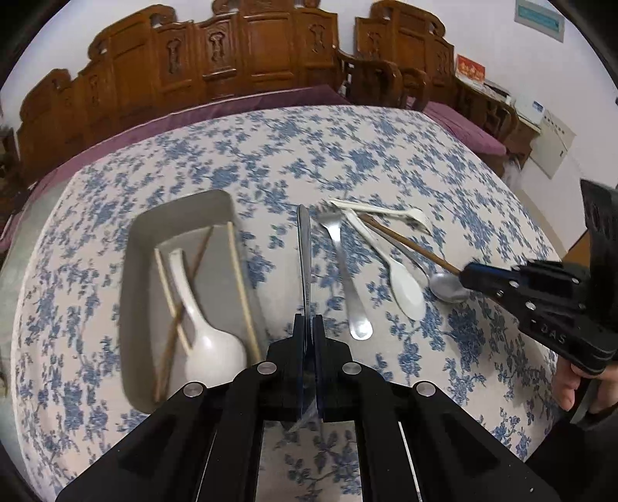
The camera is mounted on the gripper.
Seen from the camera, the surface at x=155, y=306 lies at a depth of 8.3 in.
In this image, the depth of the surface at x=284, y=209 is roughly 11.6 in.
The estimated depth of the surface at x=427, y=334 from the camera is 8.2 in.
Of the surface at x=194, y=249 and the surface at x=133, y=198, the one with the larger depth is the surface at x=133, y=198.
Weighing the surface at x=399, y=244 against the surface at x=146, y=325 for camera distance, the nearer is the surface at x=146, y=325.
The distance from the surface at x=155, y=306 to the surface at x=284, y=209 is 7.6 in.
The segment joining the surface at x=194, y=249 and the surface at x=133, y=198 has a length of 7.7 in.
